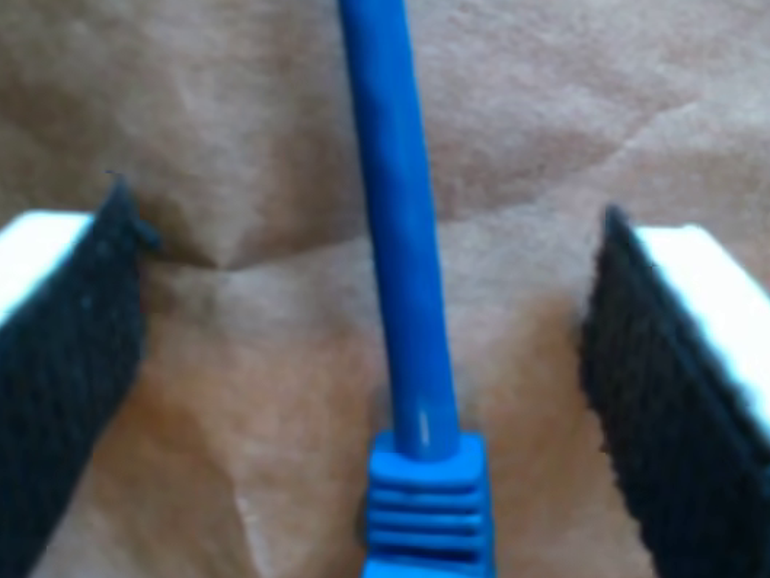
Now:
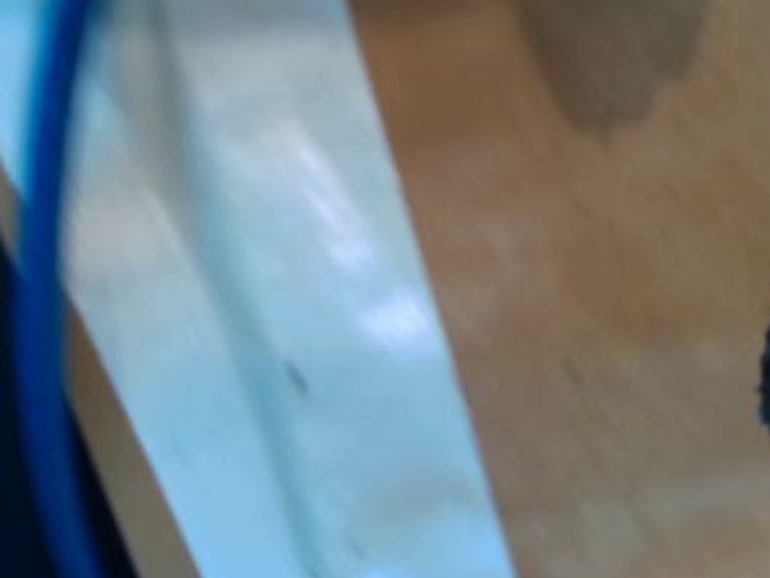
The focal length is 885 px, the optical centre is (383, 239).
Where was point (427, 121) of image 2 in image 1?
out of view
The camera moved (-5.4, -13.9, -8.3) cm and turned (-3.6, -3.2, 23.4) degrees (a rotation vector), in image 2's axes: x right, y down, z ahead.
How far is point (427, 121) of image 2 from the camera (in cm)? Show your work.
Match in image 1: out of view, so can't triangulate
Depth ≈ 18.8 cm
